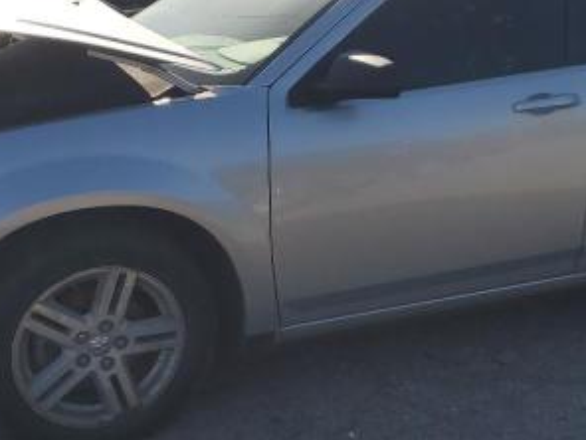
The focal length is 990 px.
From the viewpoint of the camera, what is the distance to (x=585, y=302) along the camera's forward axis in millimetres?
4447

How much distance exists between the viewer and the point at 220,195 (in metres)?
3.23

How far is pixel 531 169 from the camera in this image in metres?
3.60

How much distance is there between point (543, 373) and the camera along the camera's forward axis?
3.80 metres

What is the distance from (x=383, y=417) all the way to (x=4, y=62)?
6.08 ft

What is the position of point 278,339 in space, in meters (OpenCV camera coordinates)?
(-0.05, 0.42, 3.52)

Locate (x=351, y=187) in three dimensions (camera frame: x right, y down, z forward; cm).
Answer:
(20, -11, 336)

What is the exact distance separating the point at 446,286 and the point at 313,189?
2.32ft

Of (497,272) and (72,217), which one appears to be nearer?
(72,217)

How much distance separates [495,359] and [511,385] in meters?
0.21

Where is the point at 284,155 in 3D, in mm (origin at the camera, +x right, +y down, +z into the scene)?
(-28, -213, 3273)

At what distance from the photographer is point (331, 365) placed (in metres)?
3.92

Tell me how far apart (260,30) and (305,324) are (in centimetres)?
109

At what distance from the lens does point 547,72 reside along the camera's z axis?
365 cm

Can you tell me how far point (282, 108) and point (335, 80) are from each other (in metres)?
0.20

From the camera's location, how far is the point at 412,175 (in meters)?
3.43

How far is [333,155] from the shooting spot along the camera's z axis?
332 centimetres

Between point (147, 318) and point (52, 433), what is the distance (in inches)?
18.3

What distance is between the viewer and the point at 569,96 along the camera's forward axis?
3.63 m

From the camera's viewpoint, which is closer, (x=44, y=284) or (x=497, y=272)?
(x=44, y=284)
